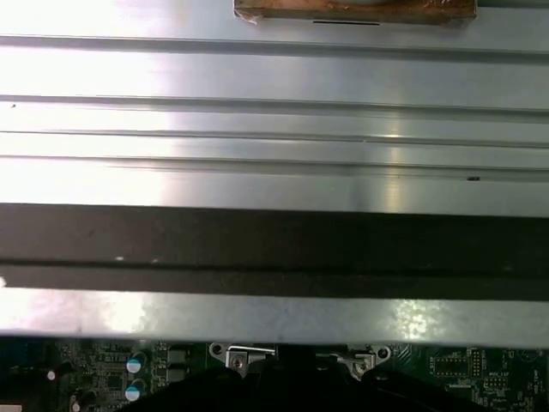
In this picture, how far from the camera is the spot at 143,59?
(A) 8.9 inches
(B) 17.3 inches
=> (A)
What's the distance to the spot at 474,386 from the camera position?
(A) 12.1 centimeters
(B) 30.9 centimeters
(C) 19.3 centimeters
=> (C)
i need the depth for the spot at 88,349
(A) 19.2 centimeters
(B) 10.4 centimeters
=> (A)
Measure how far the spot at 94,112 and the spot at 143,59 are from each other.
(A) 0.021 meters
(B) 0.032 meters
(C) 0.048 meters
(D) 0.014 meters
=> (C)
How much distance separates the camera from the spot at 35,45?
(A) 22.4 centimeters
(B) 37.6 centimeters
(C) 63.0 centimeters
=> (A)
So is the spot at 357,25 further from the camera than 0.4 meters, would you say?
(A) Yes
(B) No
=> (B)
